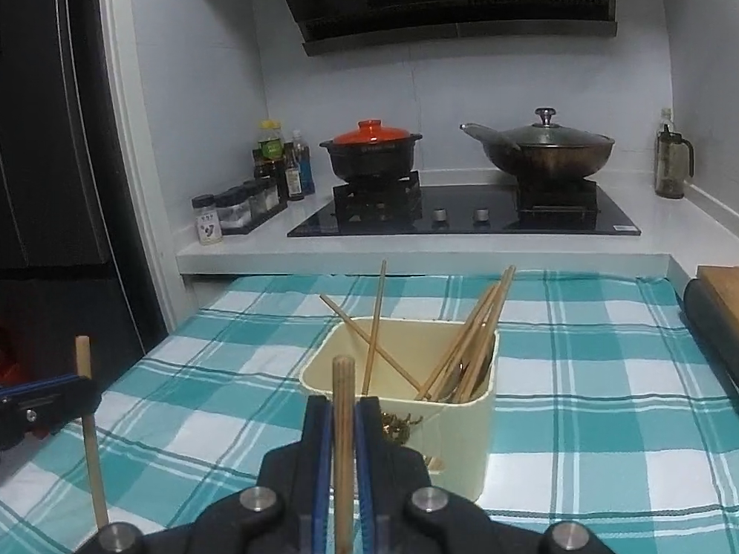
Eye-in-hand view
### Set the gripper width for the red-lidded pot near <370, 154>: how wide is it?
8.0 inches

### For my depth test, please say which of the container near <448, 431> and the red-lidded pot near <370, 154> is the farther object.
the red-lidded pot

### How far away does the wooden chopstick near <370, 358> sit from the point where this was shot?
17.6 inches

